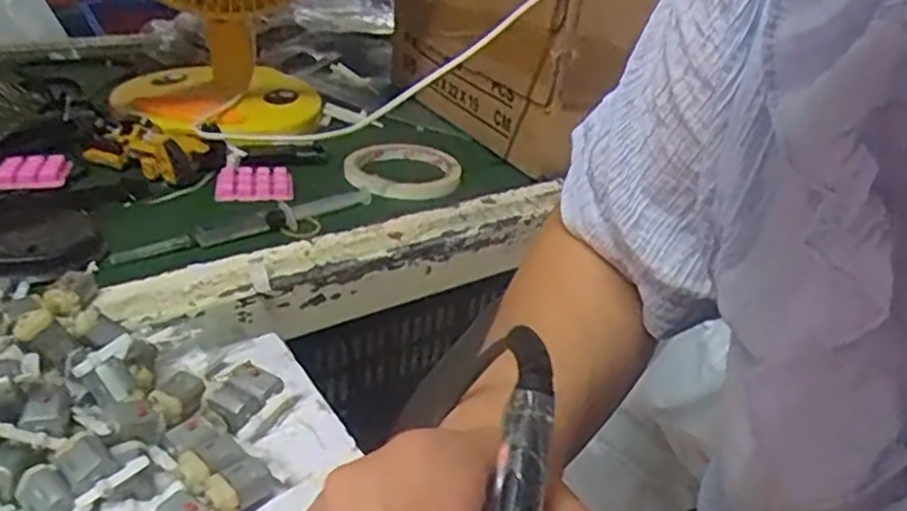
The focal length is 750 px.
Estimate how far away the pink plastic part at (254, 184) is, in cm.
59.7
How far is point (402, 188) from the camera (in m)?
0.637
